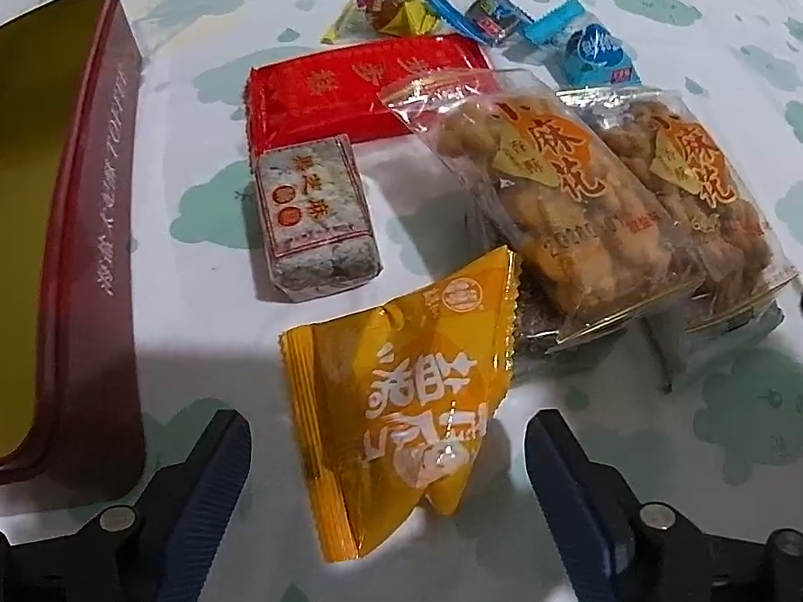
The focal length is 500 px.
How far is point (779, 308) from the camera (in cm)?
13.8
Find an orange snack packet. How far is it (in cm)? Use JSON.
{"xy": [407, 387], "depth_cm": 10.6}
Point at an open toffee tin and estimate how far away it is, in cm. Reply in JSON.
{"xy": [94, 192], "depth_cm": 14.0}
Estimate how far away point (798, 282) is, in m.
0.158
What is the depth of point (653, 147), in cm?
14.2
